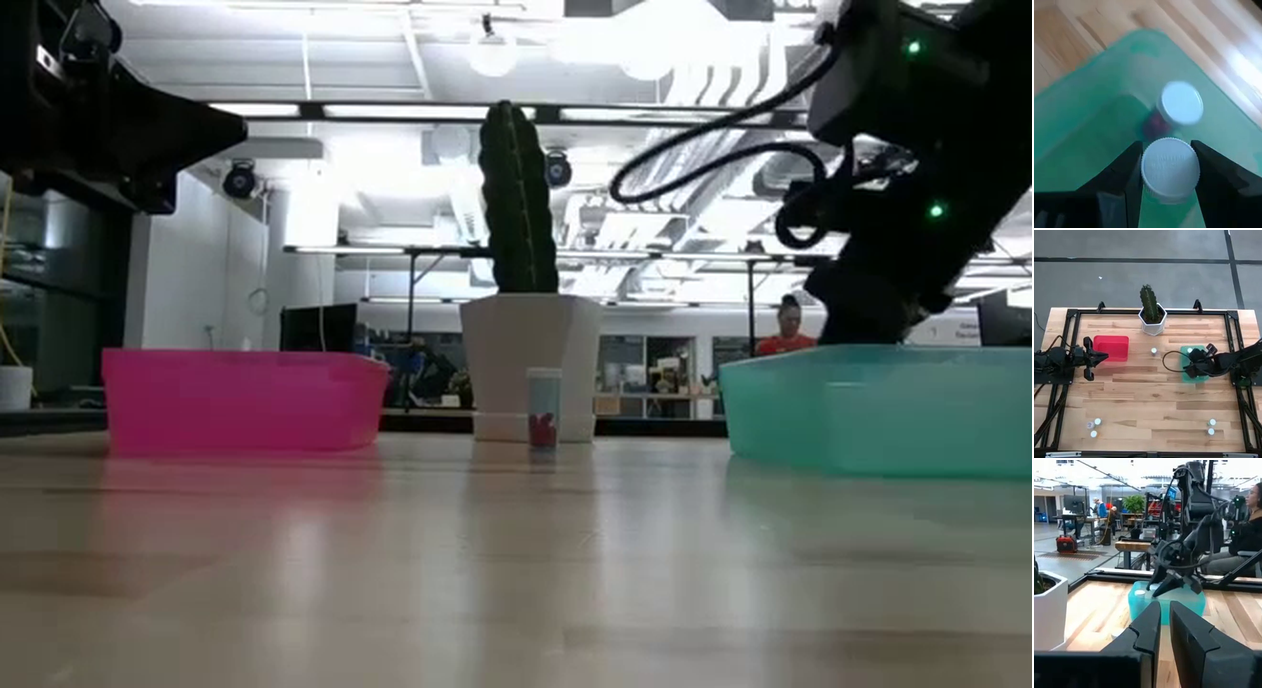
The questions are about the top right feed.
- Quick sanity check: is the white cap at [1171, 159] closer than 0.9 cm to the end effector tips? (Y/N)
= N.
